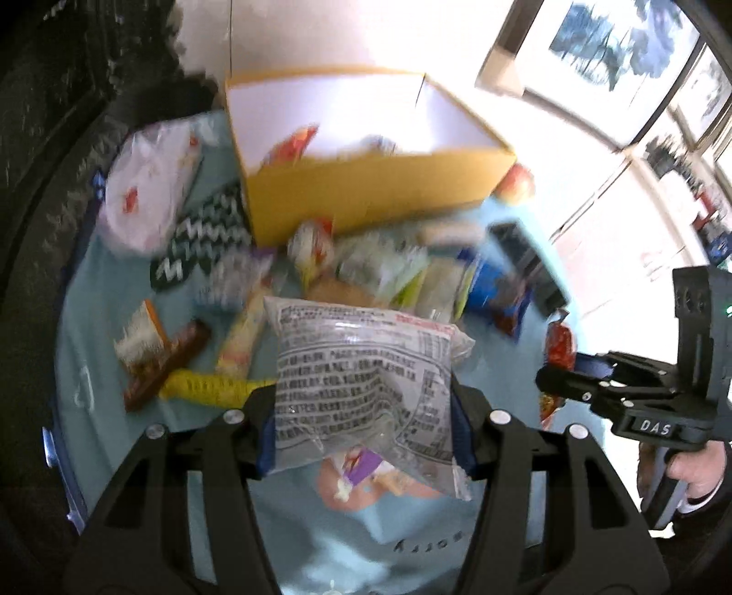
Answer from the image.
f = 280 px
Prompt: Range to the spot at (385, 162) (inches)? Format: JSON
Response: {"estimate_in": 9.0}

Prompt: Could you estimate how far the spot at (287, 106) is from the camera (inches)? Format: JSON
Response: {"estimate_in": 13.2}

Prompt: Give the depth of the spot at (136, 219) relative to the camera. Measure in inches. Format: JSON
Response: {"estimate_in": 8.9}

Prompt: Work out how far the spot at (193, 294) is from the camera's viewpoint. Measure in inches. Format: JSON
Response: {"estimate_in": 9.9}

Prompt: I need the actual distance from the spot at (283, 528) to the spot at (385, 162), not the on-screen one. Measure in inches. Format: JSON
Response: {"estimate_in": 13.2}

